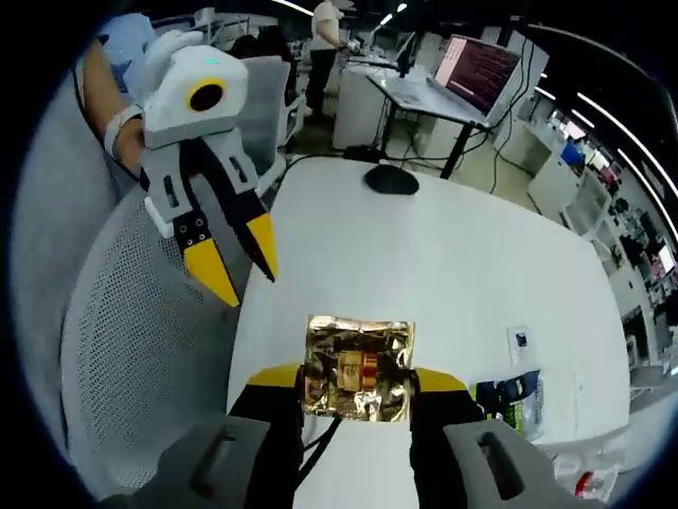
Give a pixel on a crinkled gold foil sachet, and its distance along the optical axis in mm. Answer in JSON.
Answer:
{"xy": [358, 368], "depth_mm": 111}

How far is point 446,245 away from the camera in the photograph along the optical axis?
329mm

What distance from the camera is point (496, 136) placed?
2.481 metres

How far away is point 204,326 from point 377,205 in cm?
30.0

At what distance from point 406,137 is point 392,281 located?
2.233 metres

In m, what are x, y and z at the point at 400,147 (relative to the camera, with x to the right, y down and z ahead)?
(0.431, -1.087, 1.830)

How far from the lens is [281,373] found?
92 millimetres

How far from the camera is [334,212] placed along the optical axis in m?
0.325

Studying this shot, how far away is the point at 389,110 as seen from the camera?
51.93 inches

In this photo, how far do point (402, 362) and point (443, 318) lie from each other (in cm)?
16.9

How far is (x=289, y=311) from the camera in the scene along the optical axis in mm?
235

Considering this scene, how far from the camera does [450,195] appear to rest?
0.407 meters

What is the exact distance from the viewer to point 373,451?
0.548ft

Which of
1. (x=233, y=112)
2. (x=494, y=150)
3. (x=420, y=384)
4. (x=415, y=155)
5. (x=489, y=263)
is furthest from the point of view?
(x=494, y=150)

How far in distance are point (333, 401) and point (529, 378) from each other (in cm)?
30.4

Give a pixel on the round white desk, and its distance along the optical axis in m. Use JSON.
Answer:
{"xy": [445, 265], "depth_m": 0.308}

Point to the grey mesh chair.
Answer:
(148, 350)

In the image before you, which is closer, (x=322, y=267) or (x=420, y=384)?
(x=420, y=384)

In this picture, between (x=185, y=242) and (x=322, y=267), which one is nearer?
(x=185, y=242)

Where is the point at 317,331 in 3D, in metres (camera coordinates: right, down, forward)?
(-0.020, 0.036, 0.119)
